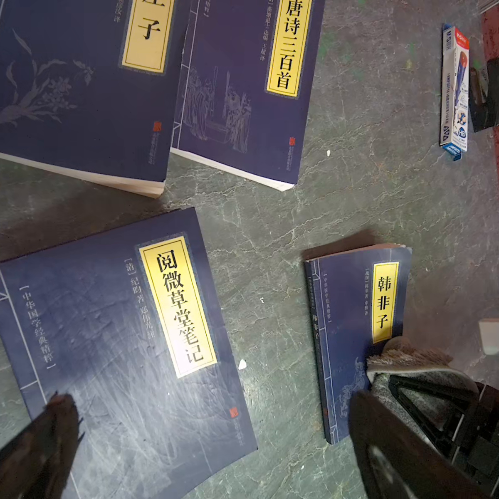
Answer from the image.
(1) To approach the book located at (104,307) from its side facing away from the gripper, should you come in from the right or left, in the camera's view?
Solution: Left.
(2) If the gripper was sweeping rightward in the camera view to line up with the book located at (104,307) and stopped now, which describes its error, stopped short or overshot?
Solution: Overshot.
